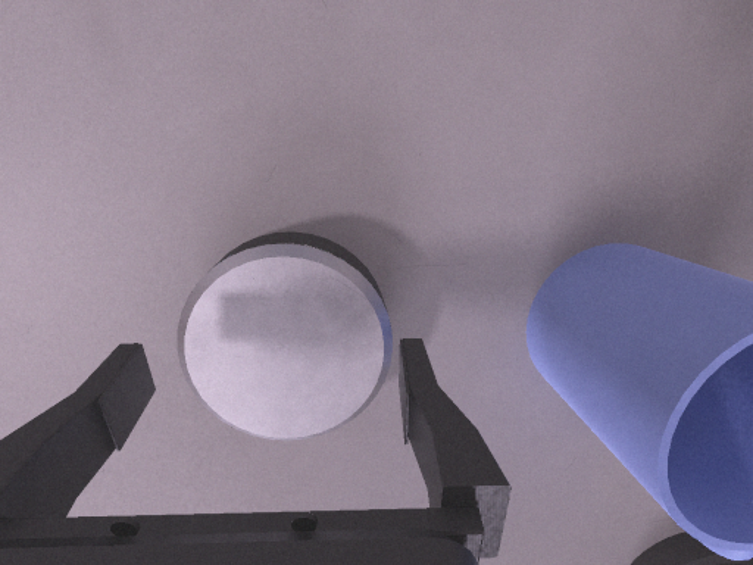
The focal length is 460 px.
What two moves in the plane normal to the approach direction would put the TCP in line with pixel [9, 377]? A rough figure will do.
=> left by 134 mm, down by 45 mm
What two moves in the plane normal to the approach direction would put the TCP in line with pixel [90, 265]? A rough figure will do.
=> left by 90 mm, up by 5 mm
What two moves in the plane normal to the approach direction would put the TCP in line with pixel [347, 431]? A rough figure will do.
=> right by 19 mm, down by 84 mm
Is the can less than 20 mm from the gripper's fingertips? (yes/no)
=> no
